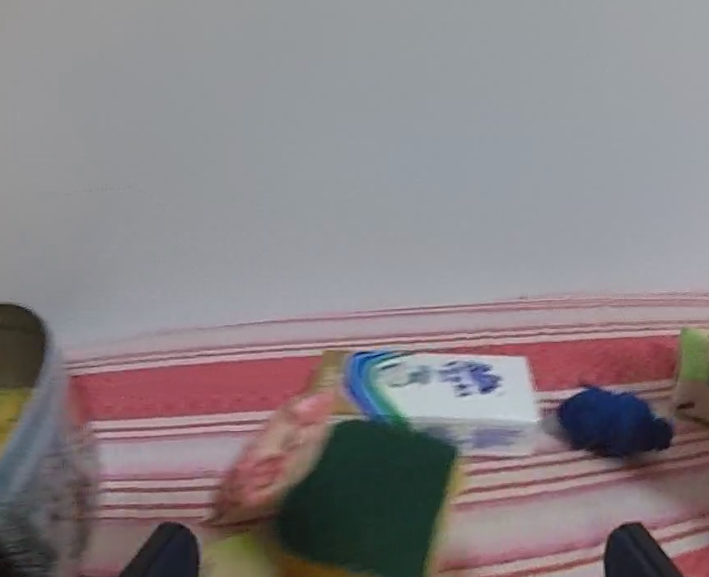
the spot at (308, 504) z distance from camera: 16.9 centimeters
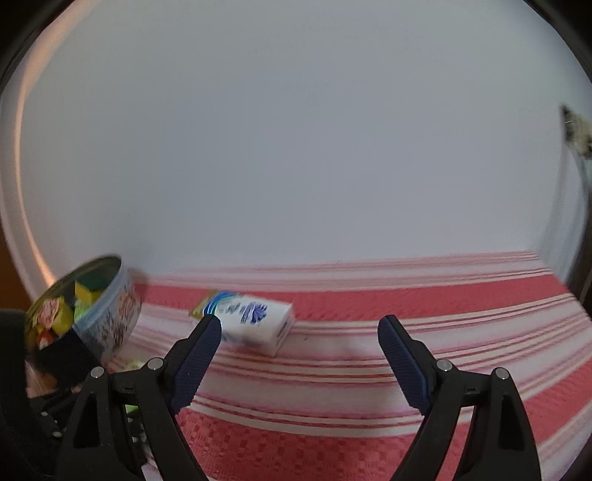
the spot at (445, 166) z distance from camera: 24.7 centimeters
